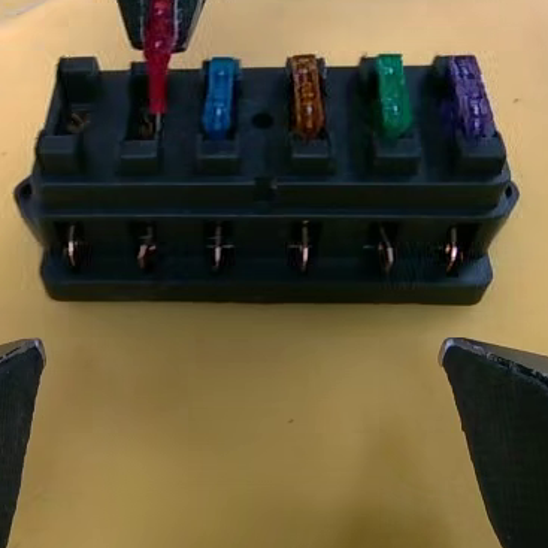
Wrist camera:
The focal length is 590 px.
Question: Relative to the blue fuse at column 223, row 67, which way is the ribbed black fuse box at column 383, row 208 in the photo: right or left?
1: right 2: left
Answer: 1

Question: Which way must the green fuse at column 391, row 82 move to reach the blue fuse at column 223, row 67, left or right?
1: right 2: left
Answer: 2

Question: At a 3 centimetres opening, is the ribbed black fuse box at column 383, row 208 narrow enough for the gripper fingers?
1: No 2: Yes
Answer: 1

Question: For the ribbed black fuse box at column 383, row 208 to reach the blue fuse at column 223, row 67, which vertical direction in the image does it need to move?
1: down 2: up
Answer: 2

